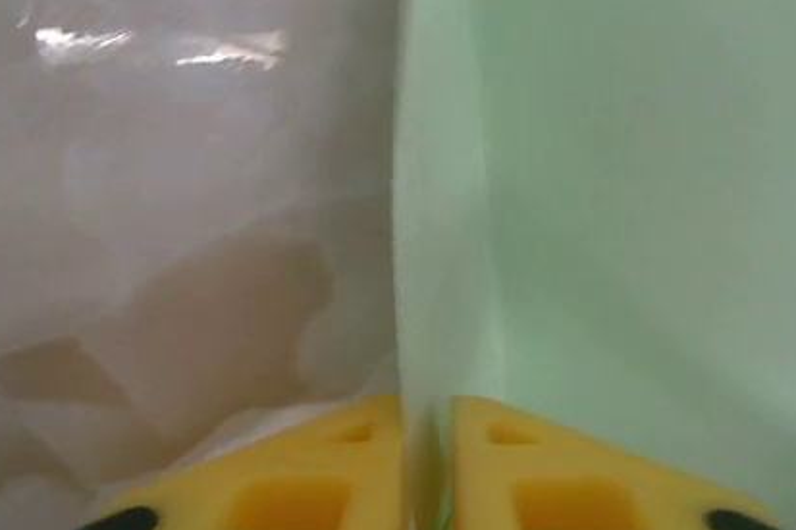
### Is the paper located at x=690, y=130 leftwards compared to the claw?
no

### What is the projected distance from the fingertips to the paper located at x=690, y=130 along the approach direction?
54 mm

